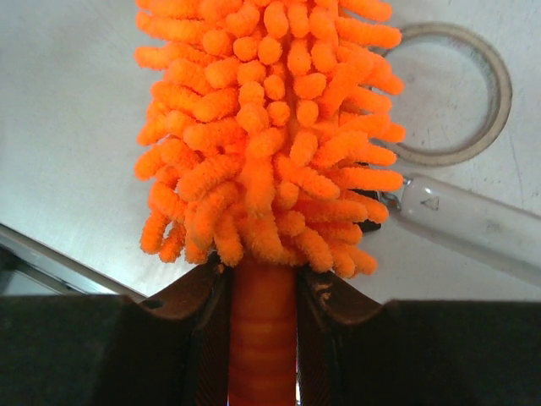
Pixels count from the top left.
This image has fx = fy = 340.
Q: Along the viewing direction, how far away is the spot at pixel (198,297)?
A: 82 mm
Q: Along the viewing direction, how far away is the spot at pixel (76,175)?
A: 228 mm
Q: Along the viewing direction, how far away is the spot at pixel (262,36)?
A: 105 mm
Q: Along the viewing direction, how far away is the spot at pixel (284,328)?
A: 111 mm
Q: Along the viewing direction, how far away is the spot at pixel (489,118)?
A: 209 mm
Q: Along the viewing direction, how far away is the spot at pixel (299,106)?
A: 105 mm
